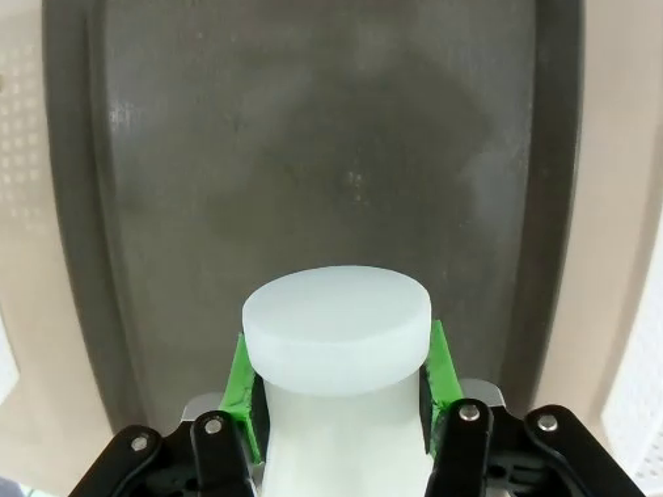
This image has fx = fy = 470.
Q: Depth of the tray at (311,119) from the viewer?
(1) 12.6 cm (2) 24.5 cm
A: (2)
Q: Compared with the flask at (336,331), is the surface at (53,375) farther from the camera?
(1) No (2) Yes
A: (2)
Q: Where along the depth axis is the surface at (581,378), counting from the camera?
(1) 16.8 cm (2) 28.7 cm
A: (2)
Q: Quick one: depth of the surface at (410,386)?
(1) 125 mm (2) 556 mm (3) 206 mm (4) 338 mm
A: (1)
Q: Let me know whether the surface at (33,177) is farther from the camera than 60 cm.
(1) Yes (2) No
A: (2)
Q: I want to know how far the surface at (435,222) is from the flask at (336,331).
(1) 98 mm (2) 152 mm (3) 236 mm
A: (2)
